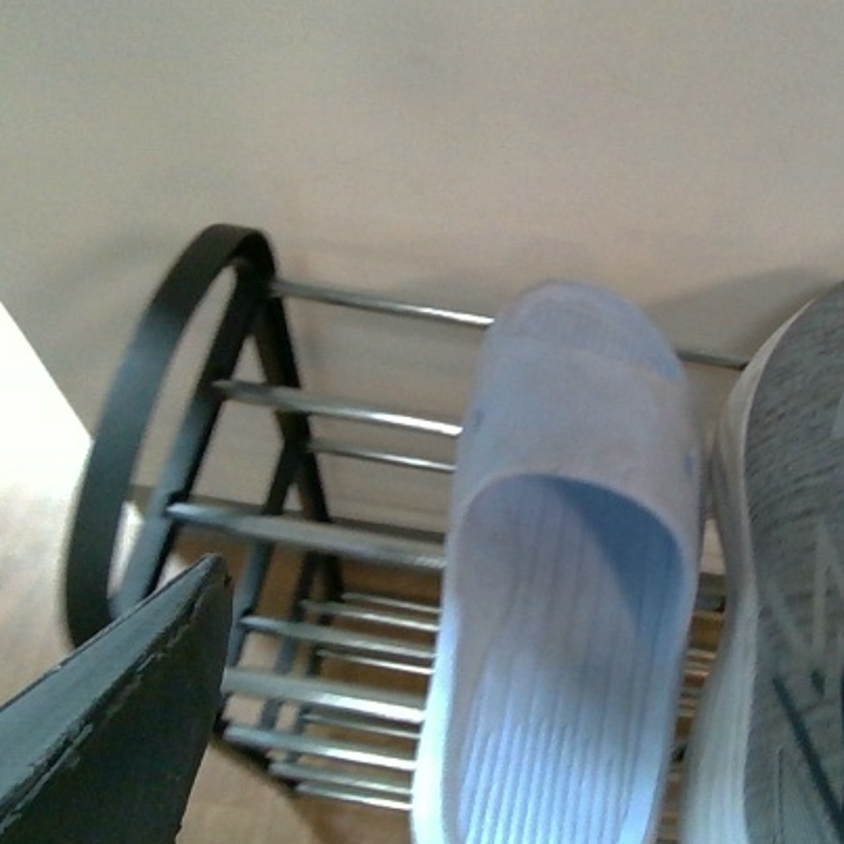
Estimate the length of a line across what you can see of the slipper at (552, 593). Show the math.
True span ≈ 8.8 cm
Opposite edges: (444, 579), (691, 612)
Span in the image = sqrt((691 - 444)^2 + (612 - 579)^2) = 249 px
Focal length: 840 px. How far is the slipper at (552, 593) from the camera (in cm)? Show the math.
Distance from the camera = focal length * true span / span in the image = 840 * 8.8 / 249 = 29.7 cm
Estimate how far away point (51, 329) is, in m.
0.527
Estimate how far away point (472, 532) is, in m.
0.310
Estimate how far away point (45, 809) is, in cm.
6.5
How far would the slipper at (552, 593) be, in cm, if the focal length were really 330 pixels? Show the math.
Distance from the camera = focal length * true span / span in the image = 330 * 8.8 / 249 = 11.7 cm
